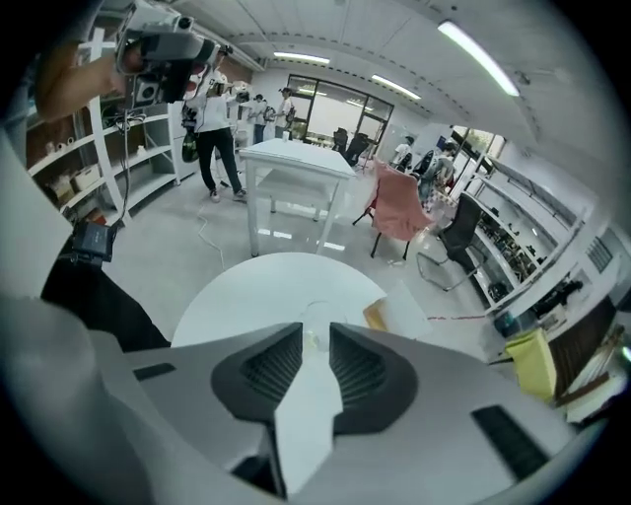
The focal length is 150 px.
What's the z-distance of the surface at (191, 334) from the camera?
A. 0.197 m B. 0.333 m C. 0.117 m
A. 0.197 m
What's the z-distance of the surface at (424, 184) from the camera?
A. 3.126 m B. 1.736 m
B. 1.736 m
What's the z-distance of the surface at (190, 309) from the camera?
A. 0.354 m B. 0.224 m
B. 0.224 m
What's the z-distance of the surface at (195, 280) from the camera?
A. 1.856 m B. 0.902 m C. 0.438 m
B. 0.902 m
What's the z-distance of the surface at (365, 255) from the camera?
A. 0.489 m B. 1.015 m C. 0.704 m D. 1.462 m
D. 1.462 m
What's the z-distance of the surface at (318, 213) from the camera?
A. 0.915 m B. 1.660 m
B. 1.660 m
